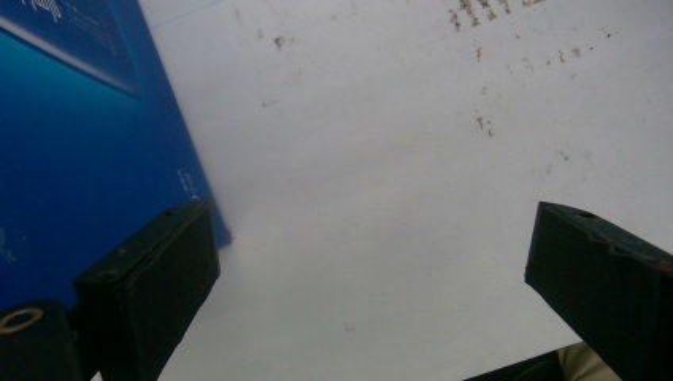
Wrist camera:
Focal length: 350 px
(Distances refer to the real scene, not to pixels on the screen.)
**Question:** Distance between pixel (2, 180) and pixel (307, 50) please
**Answer:** about 17.8 centimetres

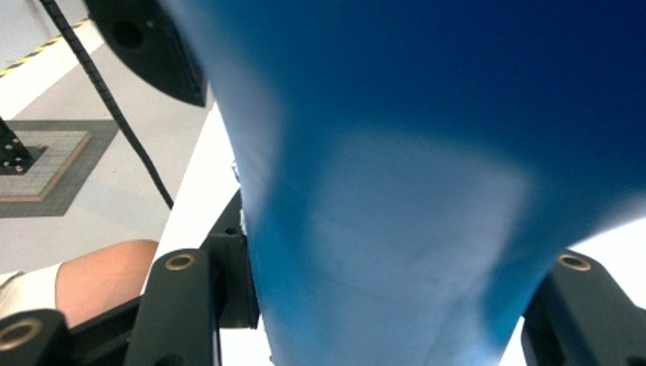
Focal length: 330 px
**Question:** Distance between pixel (165, 156) and pixel (17, 32) please
**Answer:** about 47.1 centimetres

